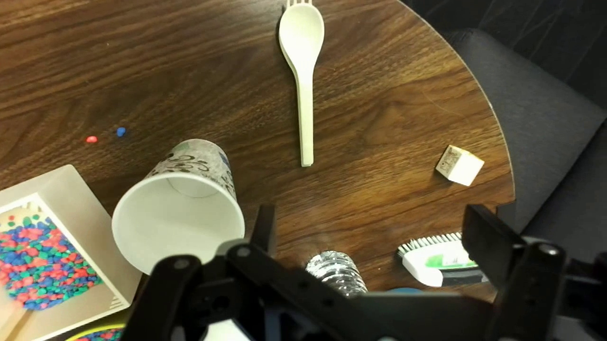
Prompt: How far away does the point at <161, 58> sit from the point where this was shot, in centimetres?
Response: 30.1 centimetres.

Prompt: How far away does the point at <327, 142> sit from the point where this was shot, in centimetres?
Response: 35.9 centimetres.

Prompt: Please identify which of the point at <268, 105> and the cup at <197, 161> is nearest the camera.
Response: The cup at <197, 161>.

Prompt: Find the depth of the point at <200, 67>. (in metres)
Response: 0.309 metres.

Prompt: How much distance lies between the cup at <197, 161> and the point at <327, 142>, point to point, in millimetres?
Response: 141 millimetres.

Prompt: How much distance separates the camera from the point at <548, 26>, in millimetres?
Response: 1473 millimetres.

